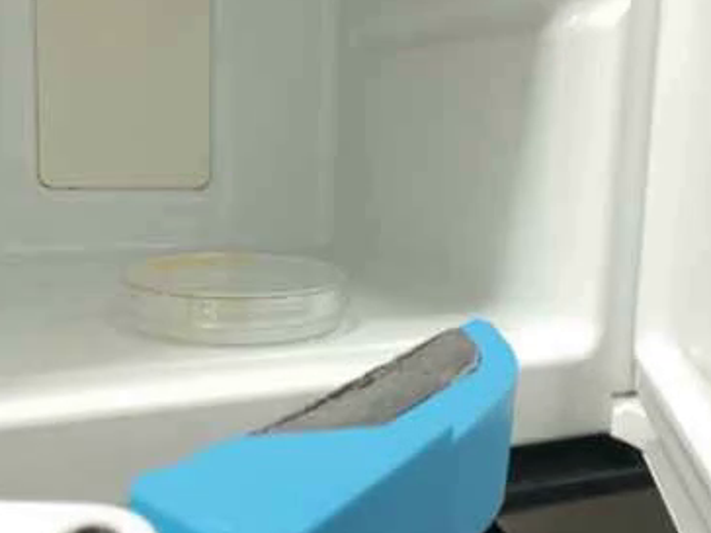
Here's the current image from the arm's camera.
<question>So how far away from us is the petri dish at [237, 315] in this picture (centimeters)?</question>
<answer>It's roughly 32.4 centimeters from the lens.</answer>
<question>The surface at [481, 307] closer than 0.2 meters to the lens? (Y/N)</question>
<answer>N</answer>
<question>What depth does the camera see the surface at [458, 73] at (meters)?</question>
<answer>Looks like 0.424 meters.</answer>
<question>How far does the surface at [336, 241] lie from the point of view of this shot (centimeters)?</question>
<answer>It's about 55.7 centimeters away.</answer>
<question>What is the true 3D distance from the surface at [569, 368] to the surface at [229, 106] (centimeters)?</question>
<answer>They're about 27.9 centimeters apart.</answer>
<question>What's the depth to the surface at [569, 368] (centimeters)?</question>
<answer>33.4 centimeters.</answer>
